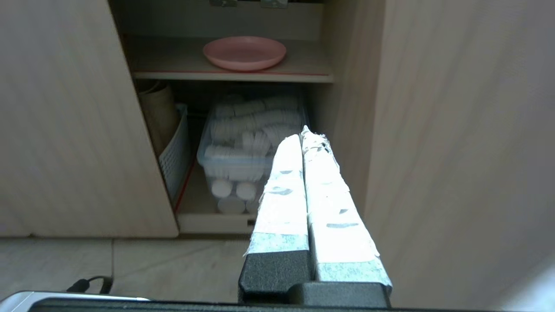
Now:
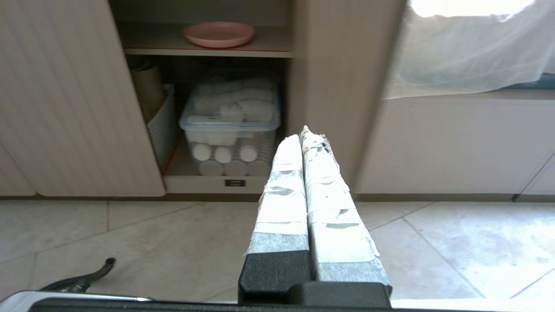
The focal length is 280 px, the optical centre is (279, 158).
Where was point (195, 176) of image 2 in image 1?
[213, 214]
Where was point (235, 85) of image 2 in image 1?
[257, 106]
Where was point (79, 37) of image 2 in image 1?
[78, 63]
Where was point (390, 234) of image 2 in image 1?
hidden
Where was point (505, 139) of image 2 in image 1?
out of view
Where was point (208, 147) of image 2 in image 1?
[229, 182]
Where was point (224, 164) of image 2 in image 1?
[247, 201]
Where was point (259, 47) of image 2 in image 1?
[293, 69]
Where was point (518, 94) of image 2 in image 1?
out of view
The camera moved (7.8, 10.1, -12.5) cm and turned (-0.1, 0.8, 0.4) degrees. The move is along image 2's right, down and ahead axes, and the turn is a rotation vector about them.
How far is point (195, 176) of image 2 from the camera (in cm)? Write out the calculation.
In image 1: (213, 214)
Lens distortion: small
With the camera's turn undone = (213, 214) rotated by (0.1, -0.8, -0.4) degrees = (209, 214)
Shift in y = 214 - 176 = 38 px
Pixels from centre = 214 - 158 = 56 px
Depth = (focal length × move down - pixels from centre × move ahead) / shift = (280 × 10.1 - 56 × (-12.5)) / 38 = (2828 - (-700)) / 38 = 3528 / 38 = 92.8 cm
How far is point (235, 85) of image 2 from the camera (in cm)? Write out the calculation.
In image 1: (257, 106)
Lens distortion: small
With the camera's turn undone = (257, 106) rotated by (0.1, -0.8, -0.4) degrees = (253, 106)
Shift in y = 106 - 85 = 21 px
Pixels from centre = 106 - 158 = -52 px
Depth = (focal length × move down - pixels from centre × move ahead) / shift = (280 × 10.1 - (-52) × (-12.5)) / 21 = (2828 - 650) / 21 = 2178 / 21 = 103.7 cm
